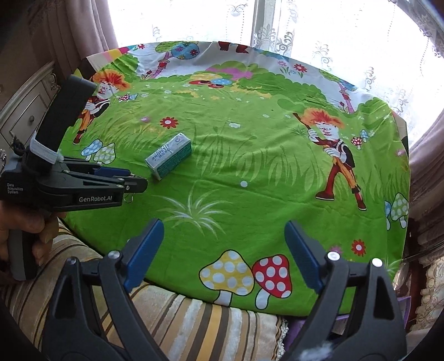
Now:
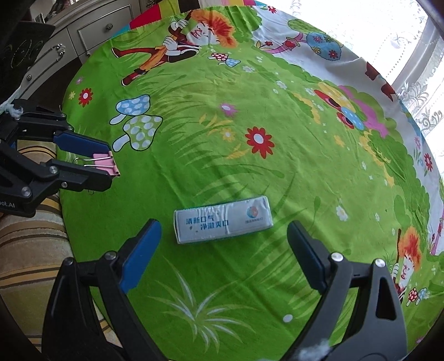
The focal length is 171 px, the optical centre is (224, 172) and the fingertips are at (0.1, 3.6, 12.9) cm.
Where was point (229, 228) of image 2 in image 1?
[171, 150]
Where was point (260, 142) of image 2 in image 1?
[169, 123]
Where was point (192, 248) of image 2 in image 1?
[165, 180]
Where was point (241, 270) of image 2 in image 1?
[195, 174]
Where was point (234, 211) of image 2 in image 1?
[169, 143]
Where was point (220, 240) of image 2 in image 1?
[174, 165]
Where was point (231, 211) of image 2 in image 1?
[168, 144]
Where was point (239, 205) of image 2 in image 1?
[170, 141]
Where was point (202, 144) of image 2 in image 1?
[141, 140]
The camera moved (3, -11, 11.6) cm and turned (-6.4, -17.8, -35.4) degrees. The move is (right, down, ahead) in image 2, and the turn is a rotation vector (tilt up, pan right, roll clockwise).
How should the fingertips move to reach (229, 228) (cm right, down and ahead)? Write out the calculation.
Match in image 1: (171, 150)
Lens distortion: small
Without the rotation = (171, 150) rotated by (6.4, 17.8, 35.4) degrees = (250, 121)
Shift in y = 121 − 228 = -107 px
Pixels from centre = 121 − 172 = -51 px
Depth = (focal length × move down − pixels from centre × move ahead) ÷ shift = (171 × (-11) − (-51) × 11.6) ÷ (-107) = (-1881 − (-591.6)) ÷ (-107) = -1289.4 ÷ (-107) = 12.1 cm
Right of the camera = (x − centre x) × depth ÷ focal length = (229 − 224) × 12.1 ÷ 171 = 0.4 cm
Down from the camera = (y − centre y) × depth ÷ focal length = (228 − 172) × 12.1 ÷ 171 = 4.0 cm
From the fingertips = (right, down, depth) − fingertips = (0.4, 4.0, 12.1) − (0.1, 3.6, 12.9) = (0.3, 0.4, -0.8) cm
Between the fingers? yes
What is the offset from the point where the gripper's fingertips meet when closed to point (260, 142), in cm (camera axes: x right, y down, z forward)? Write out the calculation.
Match in image 1: (169, 123)
Lens distortion: too large to triangulate
Depth by eye ≈ 18.5 cm
Right of the camera = (x − centre x) × depth ÷ focal length = (260 − 224) × 18.5 ÷ 171 = 3.9 cm
Down from the camera = (y − centre y) × depth ÷ focal length = (142 − 172) × 18.5 ÷ 171 = -3.2 cm
From the fingertips = (right, down, depth) − fingertips = (3.9, -3.2, 18.5) − (0.1, 3.6, 12.9) = (3.8, -6.8, 5.6) cm
Between the fingers? no
